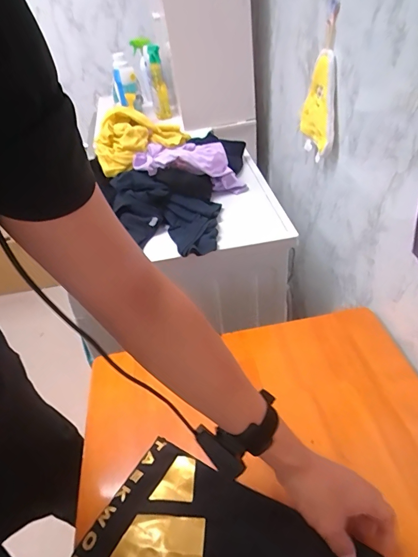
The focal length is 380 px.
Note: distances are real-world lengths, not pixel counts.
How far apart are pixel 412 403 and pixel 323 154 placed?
0.547 metres

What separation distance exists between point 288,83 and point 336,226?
438 millimetres

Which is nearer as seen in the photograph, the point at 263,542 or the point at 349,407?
the point at 263,542

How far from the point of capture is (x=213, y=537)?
0.512 m

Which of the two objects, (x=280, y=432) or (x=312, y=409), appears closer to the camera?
(x=280, y=432)

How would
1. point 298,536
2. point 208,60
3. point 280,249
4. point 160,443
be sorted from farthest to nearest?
1. point 208,60
2. point 280,249
3. point 160,443
4. point 298,536

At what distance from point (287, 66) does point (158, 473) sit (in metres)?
1.012

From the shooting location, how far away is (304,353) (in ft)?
2.374

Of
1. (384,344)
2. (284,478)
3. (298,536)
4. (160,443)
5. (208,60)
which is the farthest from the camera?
(208,60)

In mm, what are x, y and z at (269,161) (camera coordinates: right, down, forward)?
(207, -402, 1310)

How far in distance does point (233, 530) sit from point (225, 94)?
1.098 metres

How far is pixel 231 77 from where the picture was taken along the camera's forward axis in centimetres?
112.0

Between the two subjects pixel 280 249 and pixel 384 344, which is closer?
pixel 384 344

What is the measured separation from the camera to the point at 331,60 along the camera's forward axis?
75.8 centimetres

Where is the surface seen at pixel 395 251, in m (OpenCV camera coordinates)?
(0.347, -0.050, 0.706)

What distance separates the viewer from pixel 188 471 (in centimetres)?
57.6

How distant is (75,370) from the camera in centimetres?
190.9

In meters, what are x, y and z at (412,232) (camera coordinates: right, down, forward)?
(0.354, -0.079, 0.660)

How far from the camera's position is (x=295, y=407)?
65.4 cm

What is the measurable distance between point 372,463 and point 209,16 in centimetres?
109.7

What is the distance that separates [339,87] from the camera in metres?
0.750

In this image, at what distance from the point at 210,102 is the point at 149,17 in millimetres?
648

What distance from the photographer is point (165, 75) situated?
1384 mm
